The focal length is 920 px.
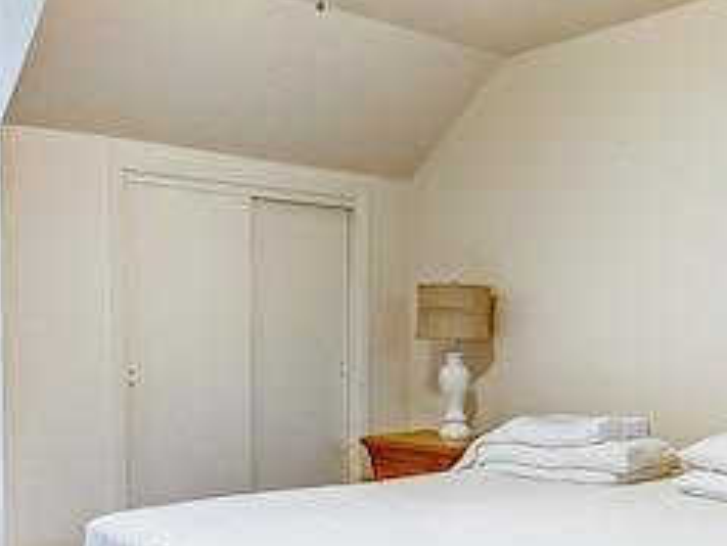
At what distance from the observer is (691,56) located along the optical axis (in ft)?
12.1

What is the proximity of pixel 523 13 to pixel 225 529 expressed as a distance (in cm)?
251

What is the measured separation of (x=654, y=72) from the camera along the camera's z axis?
3.85 meters

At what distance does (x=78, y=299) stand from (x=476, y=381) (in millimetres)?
1913

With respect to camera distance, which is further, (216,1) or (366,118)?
(366,118)

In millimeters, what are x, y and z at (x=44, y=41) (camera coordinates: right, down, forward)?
(-1146, -842, 3749)

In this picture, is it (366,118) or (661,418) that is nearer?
(661,418)

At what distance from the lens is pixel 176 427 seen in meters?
4.46

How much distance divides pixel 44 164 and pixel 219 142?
779 mm

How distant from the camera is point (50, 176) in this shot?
4.14m

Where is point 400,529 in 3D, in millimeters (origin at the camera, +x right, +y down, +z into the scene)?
(109, 714, 2518)

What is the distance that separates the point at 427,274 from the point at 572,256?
1080mm

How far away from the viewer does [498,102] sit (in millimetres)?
4668

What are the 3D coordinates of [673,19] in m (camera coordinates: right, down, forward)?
(1.30, -1.05, 3.78)

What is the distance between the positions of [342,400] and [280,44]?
75.0 inches

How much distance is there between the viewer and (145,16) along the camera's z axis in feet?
12.6

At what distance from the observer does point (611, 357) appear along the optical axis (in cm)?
398

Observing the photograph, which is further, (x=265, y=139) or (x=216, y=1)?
(x=265, y=139)

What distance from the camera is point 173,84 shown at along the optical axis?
415 centimetres

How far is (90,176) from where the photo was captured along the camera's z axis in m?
4.24

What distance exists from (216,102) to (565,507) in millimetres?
2478
